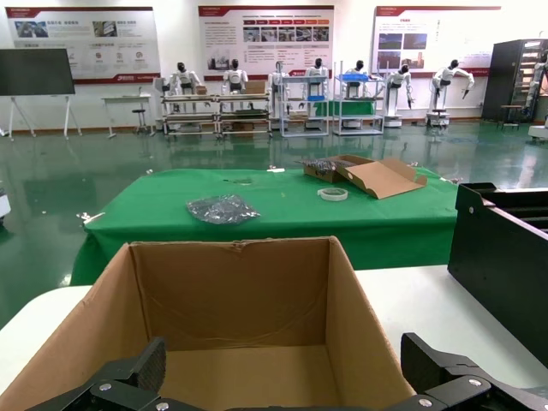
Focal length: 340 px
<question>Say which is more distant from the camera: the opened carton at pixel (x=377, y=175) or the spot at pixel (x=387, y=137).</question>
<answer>I think the spot at pixel (x=387, y=137).</answer>
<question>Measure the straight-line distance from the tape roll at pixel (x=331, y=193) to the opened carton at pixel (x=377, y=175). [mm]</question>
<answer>approx 201 millimetres</answer>
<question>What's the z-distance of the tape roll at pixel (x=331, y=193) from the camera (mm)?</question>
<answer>Close to 1081 millimetres.</answer>
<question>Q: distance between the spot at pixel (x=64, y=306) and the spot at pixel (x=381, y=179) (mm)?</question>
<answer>They're about 965 millimetres apart.</answer>
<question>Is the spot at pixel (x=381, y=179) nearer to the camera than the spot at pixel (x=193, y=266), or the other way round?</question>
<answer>The spot at pixel (x=193, y=266) is in front.</answer>
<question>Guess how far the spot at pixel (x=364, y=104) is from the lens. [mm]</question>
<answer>Somewhere near 6115 millimetres.</answer>
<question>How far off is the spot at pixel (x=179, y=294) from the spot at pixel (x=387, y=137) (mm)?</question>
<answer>approx 6106 millimetres</answer>
